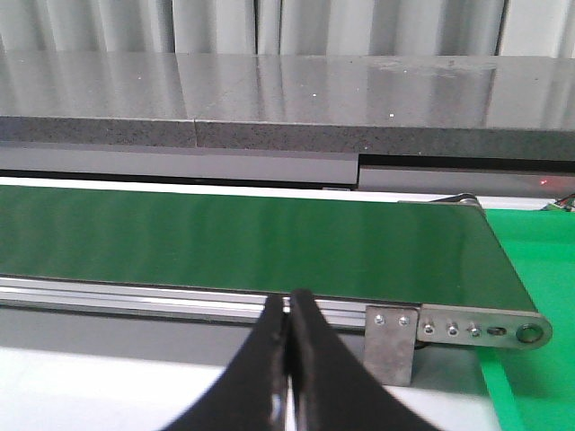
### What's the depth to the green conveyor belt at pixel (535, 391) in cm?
Roughly 31 cm.

